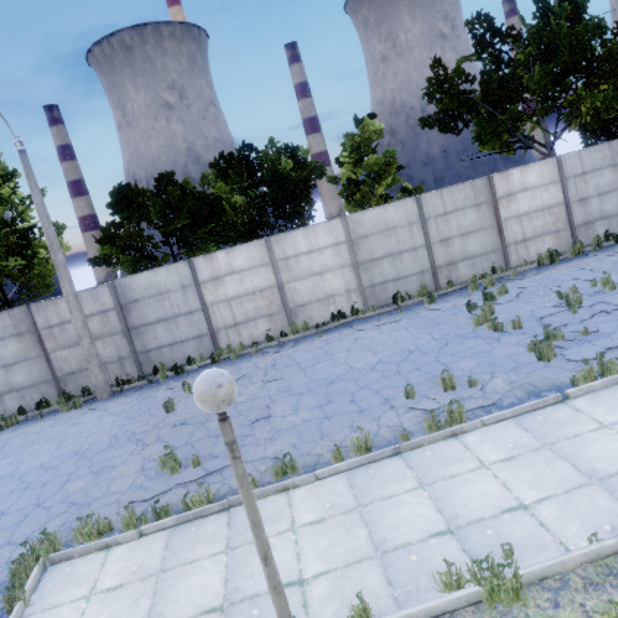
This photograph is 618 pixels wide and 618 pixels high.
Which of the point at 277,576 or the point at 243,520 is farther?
the point at 243,520

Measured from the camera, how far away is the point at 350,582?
5.94 meters

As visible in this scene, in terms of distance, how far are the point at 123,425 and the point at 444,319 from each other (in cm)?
982

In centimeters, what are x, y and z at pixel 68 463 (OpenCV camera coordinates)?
(-589, 372, 1161)

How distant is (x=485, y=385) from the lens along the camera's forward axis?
32.2 feet

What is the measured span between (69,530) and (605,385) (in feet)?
32.4

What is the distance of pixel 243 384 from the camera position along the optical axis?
1372 centimetres

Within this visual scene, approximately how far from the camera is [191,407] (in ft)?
42.4

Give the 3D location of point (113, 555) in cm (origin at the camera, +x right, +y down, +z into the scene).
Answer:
(-309, 385, 765)

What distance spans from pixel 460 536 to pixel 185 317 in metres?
13.0

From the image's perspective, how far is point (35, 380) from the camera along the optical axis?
663 inches

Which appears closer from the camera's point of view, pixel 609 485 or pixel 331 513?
pixel 609 485

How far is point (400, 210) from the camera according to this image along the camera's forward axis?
1730 cm

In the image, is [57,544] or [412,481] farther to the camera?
[57,544]

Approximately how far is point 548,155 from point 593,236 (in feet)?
18.1

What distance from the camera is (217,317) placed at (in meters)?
17.3

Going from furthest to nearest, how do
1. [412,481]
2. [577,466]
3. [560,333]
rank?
[560,333], [412,481], [577,466]

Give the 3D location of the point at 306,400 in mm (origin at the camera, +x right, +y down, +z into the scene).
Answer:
(-72, 2151, 11468)

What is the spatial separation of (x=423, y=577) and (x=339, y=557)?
3.76 ft

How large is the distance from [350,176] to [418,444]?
17.1 m

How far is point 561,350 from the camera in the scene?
34.2 ft

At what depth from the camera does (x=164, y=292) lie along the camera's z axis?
1688cm

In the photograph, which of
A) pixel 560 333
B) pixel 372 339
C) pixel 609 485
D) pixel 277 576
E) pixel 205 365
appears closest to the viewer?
pixel 277 576
